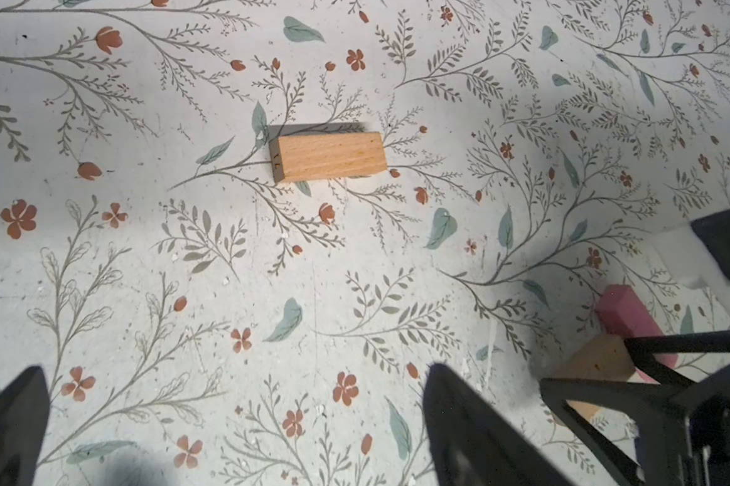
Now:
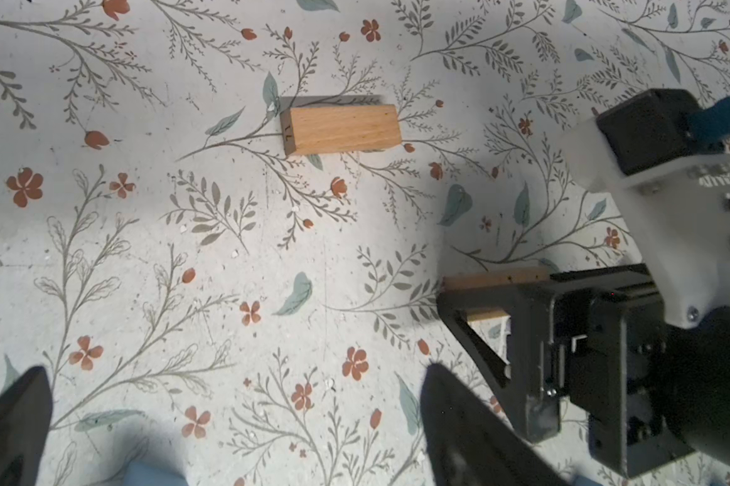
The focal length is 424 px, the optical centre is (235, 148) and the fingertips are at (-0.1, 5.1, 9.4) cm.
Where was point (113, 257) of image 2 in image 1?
[105, 287]
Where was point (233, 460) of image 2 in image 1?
out of view
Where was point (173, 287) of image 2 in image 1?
[165, 316]
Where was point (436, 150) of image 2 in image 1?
[421, 175]
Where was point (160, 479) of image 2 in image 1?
out of view
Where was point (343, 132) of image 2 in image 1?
[330, 159]
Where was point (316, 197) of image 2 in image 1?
[305, 224]
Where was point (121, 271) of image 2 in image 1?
[113, 300]
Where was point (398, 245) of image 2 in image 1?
[386, 269]
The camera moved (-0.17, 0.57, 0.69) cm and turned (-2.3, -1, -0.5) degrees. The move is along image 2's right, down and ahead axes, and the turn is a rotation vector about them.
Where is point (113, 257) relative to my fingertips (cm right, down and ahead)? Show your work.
In image 1: (105, 287)
Lens distortion: small, but non-square pixels can throw off triangulation
Estimated depth ≈ 21.3 cm
Right of the camera ≈ -6.1 cm
Down from the camera ≈ 5.1 cm
Offset = (right, down, depth) − fingertips = (-6.1, 5.1, 21.3) − (-0.1, 5.1, 9.4) = (-6.0, 0.0, 11.9) cm
Would closing now pinch that exact spot? no
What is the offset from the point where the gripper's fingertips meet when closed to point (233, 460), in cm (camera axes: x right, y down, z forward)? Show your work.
In image 1: out of view, so can't triangulate
Estimated depth ≈ 20.9 cm
Right of the camera ≈ -0.1 cm
Down from the camera ≈ 14.4 cm
Offset = (right, down, depth) − fingertips = (-0.1, 14.4, 20.9) − (-0.1, 5.1, 9.4) = (0.0, 9.3, 11.5) cm
Would closing now pinch that exact spot? no
